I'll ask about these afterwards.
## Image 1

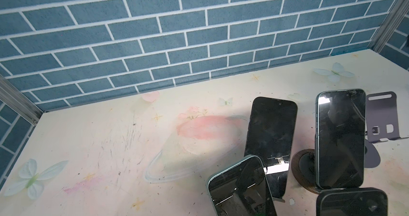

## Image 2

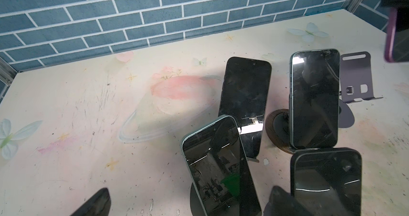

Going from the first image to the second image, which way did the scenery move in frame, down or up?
up
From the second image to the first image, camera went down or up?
up
